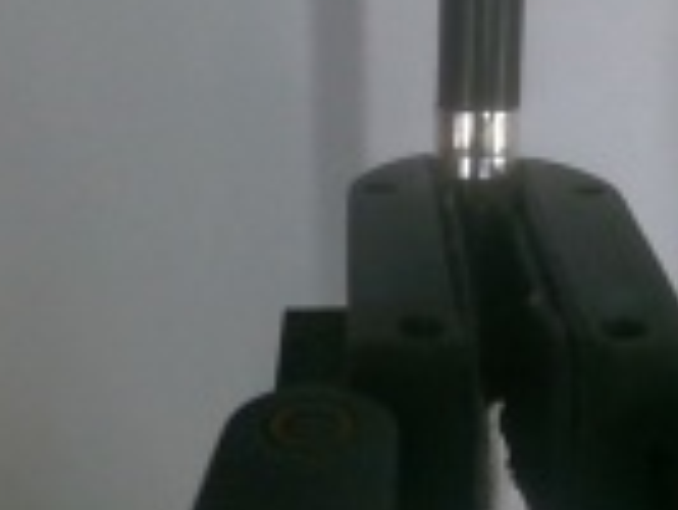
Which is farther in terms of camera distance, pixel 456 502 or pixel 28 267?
pixel 28 267

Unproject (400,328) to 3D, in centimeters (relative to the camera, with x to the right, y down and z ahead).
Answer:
(0.4, 0.5, 7.6)

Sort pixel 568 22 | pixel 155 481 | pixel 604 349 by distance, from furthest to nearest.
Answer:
pixel 155 481 → pixel 568 22 → pixel 604 349

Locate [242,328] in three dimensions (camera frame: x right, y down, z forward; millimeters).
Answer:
(-15, 11, 174)

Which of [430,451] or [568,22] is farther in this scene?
[568,22]

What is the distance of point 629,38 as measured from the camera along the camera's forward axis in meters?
0.16

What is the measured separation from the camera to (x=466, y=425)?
7.4 cm

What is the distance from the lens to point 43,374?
7.02 inches

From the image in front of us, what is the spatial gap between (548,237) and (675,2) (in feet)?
0.29

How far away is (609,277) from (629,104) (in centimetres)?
9.0

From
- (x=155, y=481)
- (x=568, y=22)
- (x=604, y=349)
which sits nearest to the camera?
(x=604, y=349)

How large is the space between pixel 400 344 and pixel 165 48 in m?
0.10

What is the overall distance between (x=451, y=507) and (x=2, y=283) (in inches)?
4.64

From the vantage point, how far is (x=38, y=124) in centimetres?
16.9

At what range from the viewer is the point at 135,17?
16.4 centimetres

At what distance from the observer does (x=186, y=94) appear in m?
0.17

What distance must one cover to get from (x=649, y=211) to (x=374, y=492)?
0.11m

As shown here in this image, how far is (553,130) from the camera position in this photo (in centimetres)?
16.3

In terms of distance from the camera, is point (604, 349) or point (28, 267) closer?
point (604, 349)

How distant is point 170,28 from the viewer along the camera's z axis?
16.4 centimetres

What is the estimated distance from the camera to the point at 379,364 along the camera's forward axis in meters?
0.07

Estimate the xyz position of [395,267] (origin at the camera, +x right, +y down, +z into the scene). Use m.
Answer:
(0.004, 0.001, 0.082)

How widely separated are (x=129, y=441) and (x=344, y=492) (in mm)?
121
